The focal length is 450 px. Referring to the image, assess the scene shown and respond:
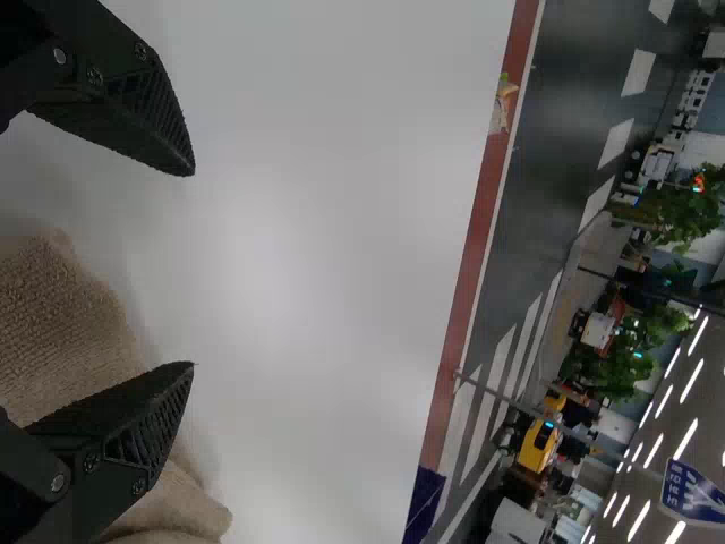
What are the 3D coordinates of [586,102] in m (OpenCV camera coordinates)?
(2.133, -1.570, 4.194)

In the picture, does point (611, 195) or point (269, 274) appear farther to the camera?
point (611, 195)

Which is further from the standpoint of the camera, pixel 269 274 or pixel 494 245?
pixel 494 245

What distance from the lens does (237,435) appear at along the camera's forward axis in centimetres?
34.2

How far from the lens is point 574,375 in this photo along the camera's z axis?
1005.4 centimetres

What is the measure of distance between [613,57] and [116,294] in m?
5.451

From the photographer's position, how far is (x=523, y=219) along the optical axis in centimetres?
386.6

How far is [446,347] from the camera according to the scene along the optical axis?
335.6 centimetres

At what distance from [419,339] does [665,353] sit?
13107mm

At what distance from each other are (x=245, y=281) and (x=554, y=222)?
5.095 metres

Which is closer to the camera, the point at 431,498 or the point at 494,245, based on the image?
the point at 431,498

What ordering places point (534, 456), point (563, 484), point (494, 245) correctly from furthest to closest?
point (563, 484), point (534, 456), point (494, 245)

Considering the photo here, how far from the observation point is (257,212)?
0.281 meters

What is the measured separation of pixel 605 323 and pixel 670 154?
3.282m

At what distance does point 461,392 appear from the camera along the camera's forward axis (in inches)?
165.88

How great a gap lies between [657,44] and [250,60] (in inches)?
310.41

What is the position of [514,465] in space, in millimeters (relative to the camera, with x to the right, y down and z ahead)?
(2946, 3806, 8507)

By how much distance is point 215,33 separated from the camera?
218 mm

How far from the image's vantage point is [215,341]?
0.290 metres

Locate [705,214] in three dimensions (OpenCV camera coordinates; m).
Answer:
(6.016, -0.928, 7.713)

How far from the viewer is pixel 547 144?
3.670 m

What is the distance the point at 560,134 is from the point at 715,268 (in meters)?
7.723

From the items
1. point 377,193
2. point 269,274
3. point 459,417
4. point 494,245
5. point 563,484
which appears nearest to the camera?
point 269,274
